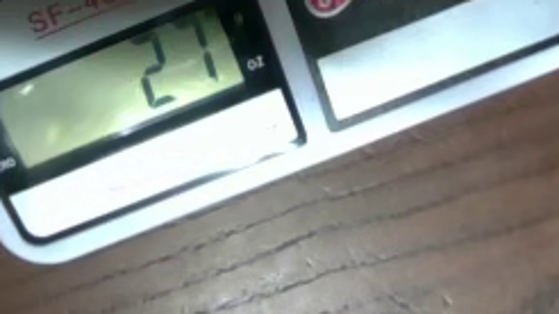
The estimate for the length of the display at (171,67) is 5.1 cm.
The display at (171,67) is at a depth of 15.7 cm.
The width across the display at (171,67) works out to 1.8 cm.
